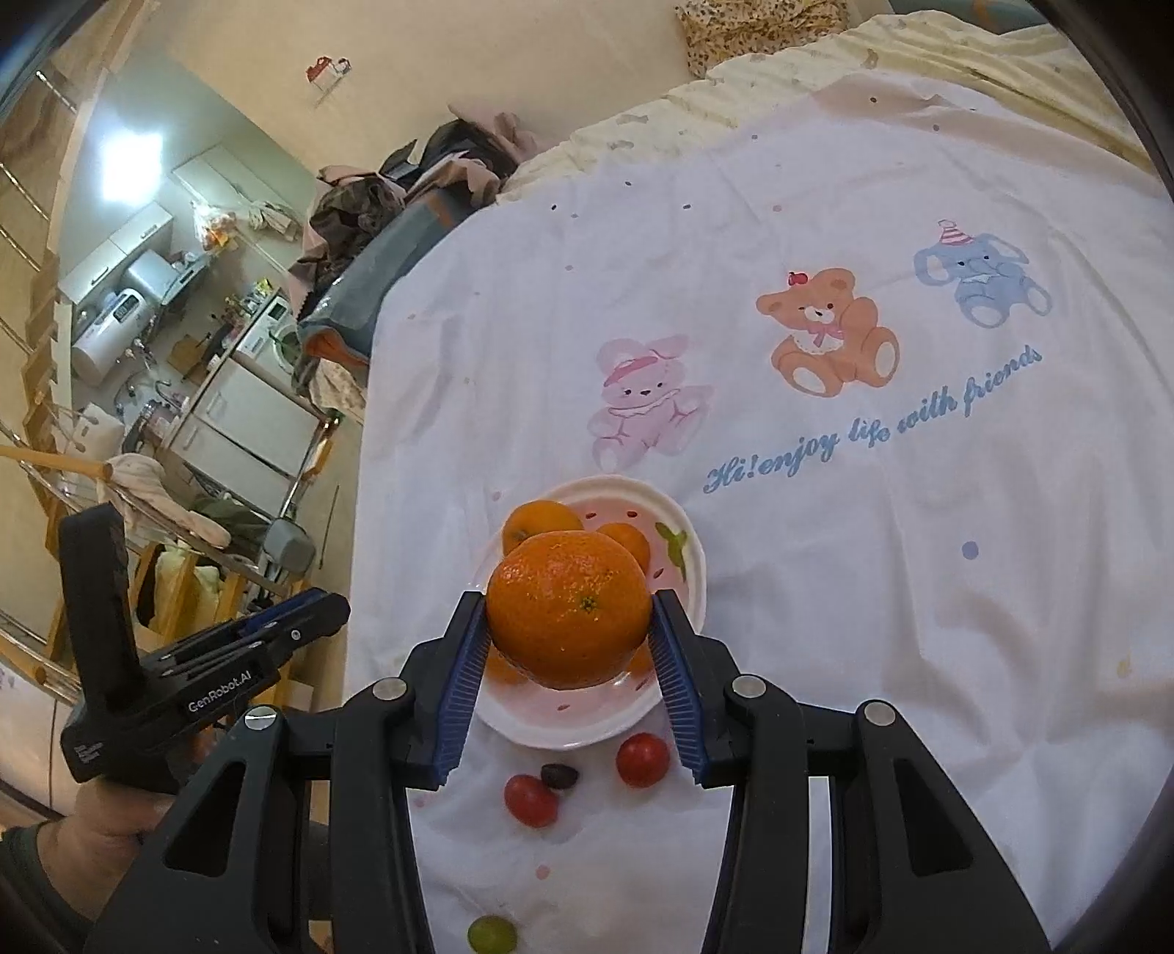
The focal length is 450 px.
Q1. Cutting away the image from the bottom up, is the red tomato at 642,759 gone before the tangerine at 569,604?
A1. yes

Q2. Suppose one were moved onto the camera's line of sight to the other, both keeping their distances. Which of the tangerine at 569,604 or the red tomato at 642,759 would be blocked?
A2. the red tomato

